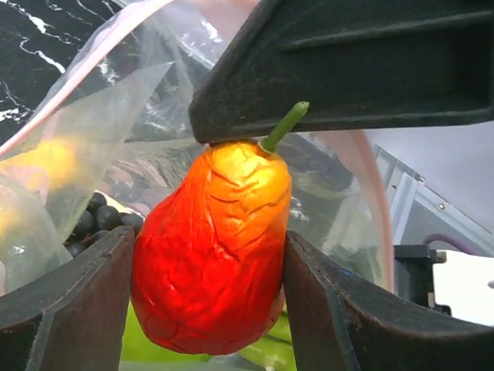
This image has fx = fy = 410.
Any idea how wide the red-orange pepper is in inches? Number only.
1.8
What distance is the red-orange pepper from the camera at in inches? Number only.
4.8
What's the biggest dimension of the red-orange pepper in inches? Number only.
2.6
